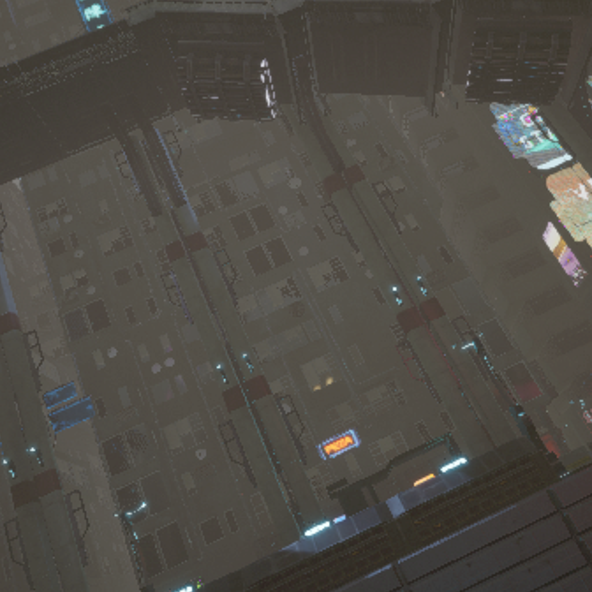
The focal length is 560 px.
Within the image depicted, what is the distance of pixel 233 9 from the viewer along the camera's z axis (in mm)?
29518

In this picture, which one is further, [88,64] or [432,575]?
[88,64]

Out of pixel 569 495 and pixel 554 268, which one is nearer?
pixel 569 495

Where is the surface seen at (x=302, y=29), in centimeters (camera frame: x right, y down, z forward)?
(45, -1285, 2989)

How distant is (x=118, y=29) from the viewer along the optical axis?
29.7 meters

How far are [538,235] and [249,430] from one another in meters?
24.4

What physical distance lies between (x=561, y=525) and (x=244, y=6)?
27.0 meters

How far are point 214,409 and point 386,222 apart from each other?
14.9m

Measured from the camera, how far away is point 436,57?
28673mm

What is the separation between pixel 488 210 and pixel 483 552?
1067 inches

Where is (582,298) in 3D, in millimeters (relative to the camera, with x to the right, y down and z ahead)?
(18319, 329, 35057)

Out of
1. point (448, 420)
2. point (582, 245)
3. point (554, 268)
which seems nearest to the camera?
point (448, 420)

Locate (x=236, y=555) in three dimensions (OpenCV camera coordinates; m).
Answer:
(-3.19, 14.32, 29.47)

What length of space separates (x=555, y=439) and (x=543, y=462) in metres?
10.9

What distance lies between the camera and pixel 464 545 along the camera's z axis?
18.1 m

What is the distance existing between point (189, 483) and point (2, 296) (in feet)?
46.4

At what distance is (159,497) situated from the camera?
3028 cm

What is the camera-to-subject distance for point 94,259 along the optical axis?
3862 cm

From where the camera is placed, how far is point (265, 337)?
3609 cm

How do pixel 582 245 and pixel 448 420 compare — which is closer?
pixel 448 420

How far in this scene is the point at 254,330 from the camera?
3570 cm

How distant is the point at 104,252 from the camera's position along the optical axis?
40.3 meters

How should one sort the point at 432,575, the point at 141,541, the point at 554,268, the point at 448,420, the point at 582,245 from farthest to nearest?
the point at 554,268, the point at 582,245, the point at 448,420, the point at 141,541, the point at 432,575
